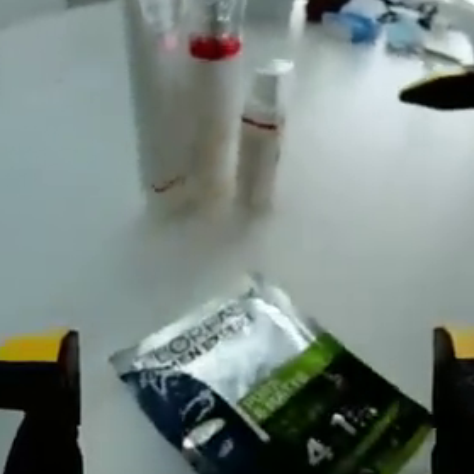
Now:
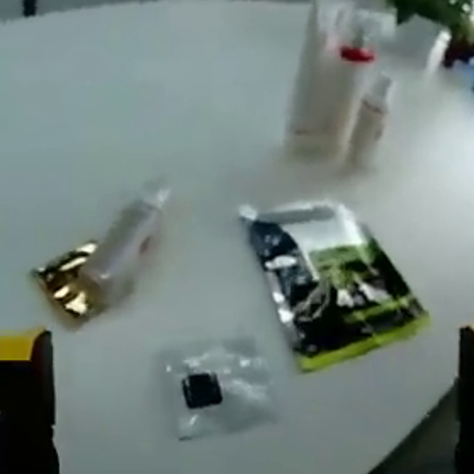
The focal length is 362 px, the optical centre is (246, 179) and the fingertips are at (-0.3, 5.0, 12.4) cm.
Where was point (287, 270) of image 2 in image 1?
[219, 443]
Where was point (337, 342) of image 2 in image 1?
out of view
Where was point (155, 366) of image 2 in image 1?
out of view
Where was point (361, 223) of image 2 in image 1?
[294, 308]
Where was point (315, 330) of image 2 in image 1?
out of view
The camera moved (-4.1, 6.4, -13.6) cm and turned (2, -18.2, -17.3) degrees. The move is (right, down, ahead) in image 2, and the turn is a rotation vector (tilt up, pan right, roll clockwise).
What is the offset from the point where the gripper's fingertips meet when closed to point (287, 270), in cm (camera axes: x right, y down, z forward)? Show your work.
In image 1: (219, 443)
Lens distortion: too large to triangulate
Depth ~ 28.2 cm
Right of the camera ~ 3.3 cm
Down from the camera ~ 7.3 cm
From the fingertips = (right, down, depth) - fingertips = (3.3, 7.3, 28.2) - (-0.3, 5.0, 12.4) = (3.6, 2.3, 15.8) cm
Between the fingers? no
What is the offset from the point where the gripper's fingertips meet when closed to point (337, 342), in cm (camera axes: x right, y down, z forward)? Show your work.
In image 1: out of view, so can't triangulate
Depth ~ 23.5 cm
Right of the camera ~ 6.5 cm
Down from the camera ~ 11.6 cm
From the fingertips = (right, down, depth) - fingertips = (6.5, 11.6, 23.5) - (-0.3, 5.0, 12.4) = (6.8, 6.6, 11.1) cm
Between the fingers? no
